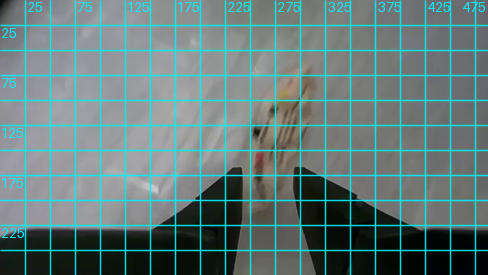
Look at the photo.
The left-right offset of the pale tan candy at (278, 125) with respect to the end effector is 0.008 metres to the right.
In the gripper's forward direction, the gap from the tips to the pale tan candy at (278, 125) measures 0.034 metres.
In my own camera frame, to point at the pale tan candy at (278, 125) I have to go up.
